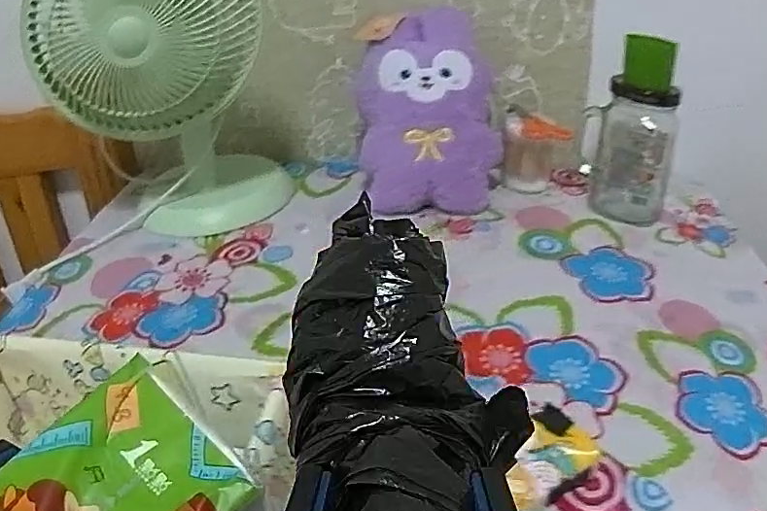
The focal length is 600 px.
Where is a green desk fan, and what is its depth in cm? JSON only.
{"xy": [147, 40], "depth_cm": 39.6}
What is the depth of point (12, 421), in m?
0.294
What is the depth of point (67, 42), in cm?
39.7
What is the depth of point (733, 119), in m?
0.615
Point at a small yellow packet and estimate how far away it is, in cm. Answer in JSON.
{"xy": [555, 448], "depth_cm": 30.8}
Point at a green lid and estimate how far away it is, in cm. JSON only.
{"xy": [648, 62], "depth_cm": 47.4}
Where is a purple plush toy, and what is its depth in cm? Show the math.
Position in the image: (426, 122)
Edge pixels: (361, 116), (490, 109)
Apparent size = √((490 - 361)² + (116 - 109)²) = 129 px
Physical size ≈ 12.7 cm
Distance = focal length × physical size / apparent size = 600 × 12.7 / 129 = 59.1 cm
